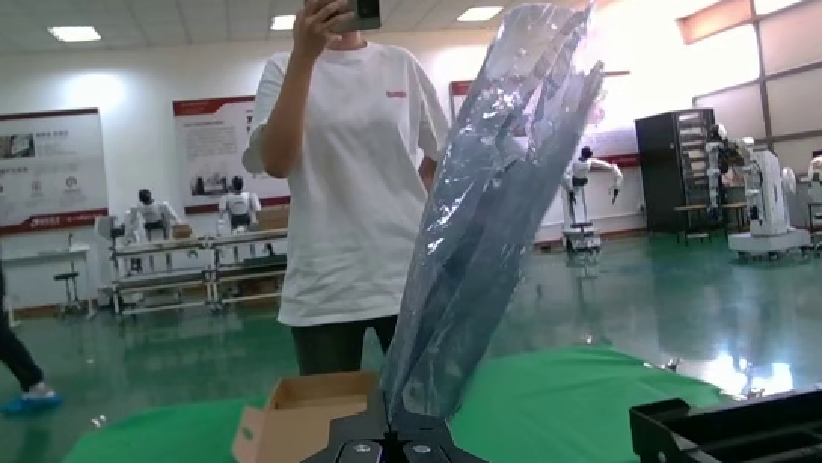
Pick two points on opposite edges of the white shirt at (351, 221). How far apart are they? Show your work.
Actual size ≈ 68.4 cm
Endpoints: (329, 321), (392, 47)
Size in pixels = √((392 - 329)² + (321 - 47)²) = 281 px
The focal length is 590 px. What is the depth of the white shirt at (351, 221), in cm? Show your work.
Distance from the camera = focal length · actual size / size in pixels = 590 · 68.4 / 281 = 143.6 cm
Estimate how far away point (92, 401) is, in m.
4.114
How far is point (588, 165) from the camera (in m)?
8.534
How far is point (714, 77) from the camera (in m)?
8.846
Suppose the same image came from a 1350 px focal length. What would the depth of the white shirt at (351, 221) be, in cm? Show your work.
Distance from the camera = focal length · actual size / size in pixels = 1350 · 68.4 / 281 = 328.6 cm
